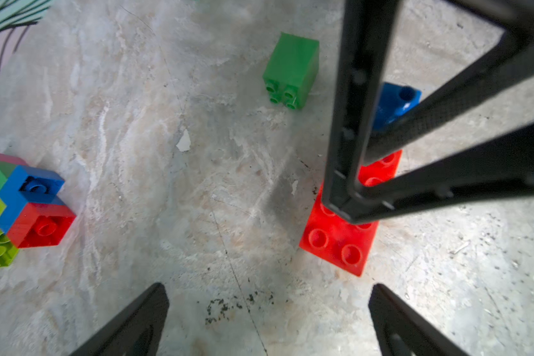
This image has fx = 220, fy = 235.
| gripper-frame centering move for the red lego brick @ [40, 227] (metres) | 0.20 left, 0.04 down |
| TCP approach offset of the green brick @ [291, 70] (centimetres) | 12 |
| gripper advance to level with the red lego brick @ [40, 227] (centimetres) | 9 |
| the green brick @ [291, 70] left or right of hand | right |
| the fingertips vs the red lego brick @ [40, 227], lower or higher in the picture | lower |
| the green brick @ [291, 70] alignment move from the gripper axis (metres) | 0.02 right, 0.08 up |
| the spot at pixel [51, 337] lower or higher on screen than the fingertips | lower |
